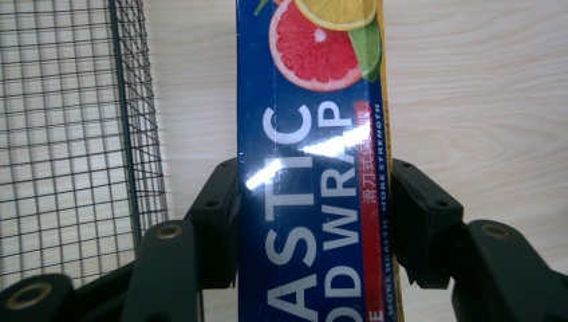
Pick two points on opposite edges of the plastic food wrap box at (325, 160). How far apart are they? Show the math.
Real span ~ 4.3 cm
Edge pixels: (238, 161), (392, 160)
Apparent span = sqrt((392 - 238)**2 + (161 - 160)**2) = 154 px
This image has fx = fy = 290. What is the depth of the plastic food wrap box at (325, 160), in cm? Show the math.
Distance = focal length * real span / apparent span = 290 * 4.3 / 154 = 8.1 cm
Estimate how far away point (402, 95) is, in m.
0.269
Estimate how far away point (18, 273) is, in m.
0.207
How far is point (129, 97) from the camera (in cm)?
23.0
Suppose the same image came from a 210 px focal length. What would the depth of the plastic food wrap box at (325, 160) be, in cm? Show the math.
Distance = focal length * real span / apparent span = 210 * 4.3 / 154 = 5.9 cm
